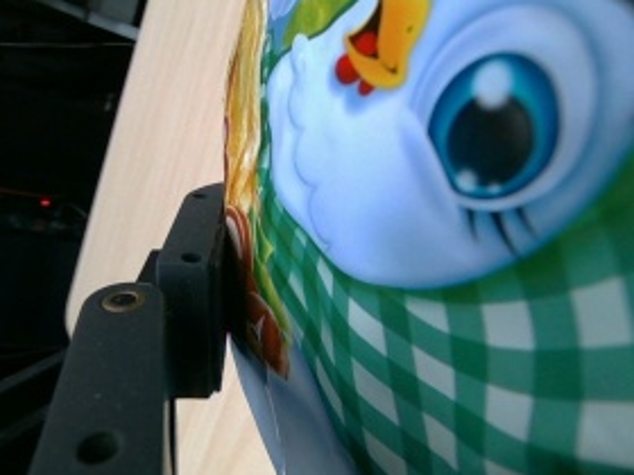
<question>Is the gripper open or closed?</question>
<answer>It's hard to tell, since only one side of the gripper is clearly visible.</answer>
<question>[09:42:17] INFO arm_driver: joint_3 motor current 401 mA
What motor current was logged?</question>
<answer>The logged motor current was 401 mA.</answer>
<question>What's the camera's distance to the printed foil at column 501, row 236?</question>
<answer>5.2cm</answer>
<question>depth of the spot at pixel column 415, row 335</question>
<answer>6.1cm</answer>
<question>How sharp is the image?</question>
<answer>Somewhat soft and blurry</answer>
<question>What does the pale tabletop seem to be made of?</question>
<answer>Light wood or wood laminate</answer>
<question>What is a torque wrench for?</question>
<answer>A torque wrench tightens a bolt or nut to a specific torque.</answer>
